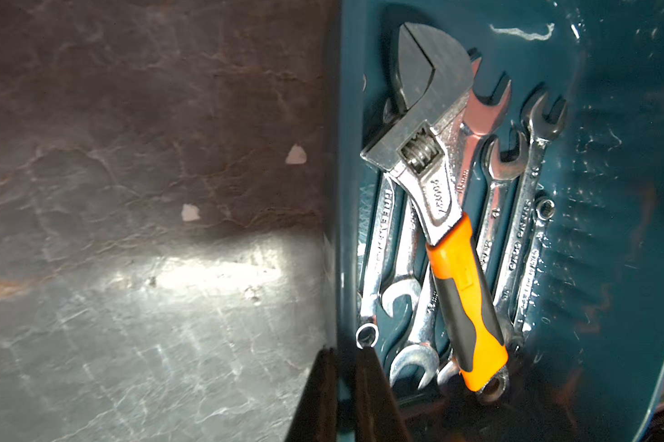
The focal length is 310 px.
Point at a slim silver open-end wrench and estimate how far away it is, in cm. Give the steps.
Pixel: (544, 211)
Edges: (513, 331), (547, 197)
Apparent size = sqrt((547 - 513)^2 + (331 - 197)^2) = 138 px
Physical size ≈ 8.3 cm
Distance from the camera = focal length * physical size / apparent size = 310 * 8.3 / 138 = 18.6 cm
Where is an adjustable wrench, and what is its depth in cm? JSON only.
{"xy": [410, 152], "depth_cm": 13.4}
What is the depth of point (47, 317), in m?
0.117
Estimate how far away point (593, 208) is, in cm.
16.7
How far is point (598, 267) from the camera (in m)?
0.167
